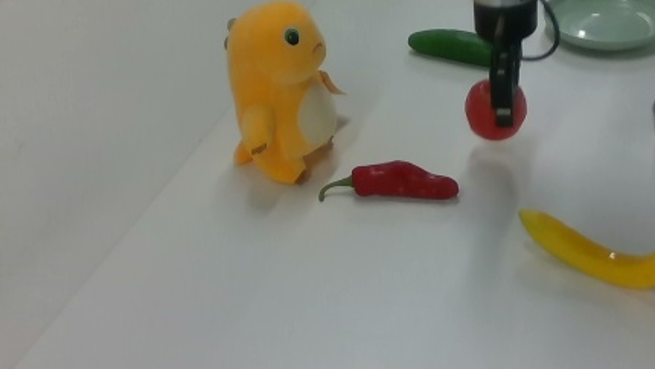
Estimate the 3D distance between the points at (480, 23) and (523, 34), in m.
0.05
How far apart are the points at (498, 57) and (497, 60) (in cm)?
0.4
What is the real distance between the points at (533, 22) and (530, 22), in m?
0.008
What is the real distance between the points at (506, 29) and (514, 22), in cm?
1.3
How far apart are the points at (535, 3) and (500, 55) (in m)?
0.07
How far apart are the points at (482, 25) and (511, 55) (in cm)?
5.0
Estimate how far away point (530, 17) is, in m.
1.09
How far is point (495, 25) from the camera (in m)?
1.09
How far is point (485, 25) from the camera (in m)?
1.10
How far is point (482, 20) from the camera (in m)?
1.10
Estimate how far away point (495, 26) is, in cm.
108.9
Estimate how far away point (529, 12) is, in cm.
108.1
